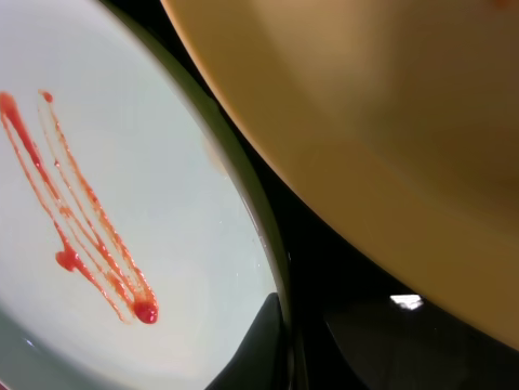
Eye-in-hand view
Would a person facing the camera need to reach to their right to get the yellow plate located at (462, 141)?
no
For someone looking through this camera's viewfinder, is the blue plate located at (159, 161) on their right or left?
left
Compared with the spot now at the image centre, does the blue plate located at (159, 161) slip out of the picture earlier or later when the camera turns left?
later
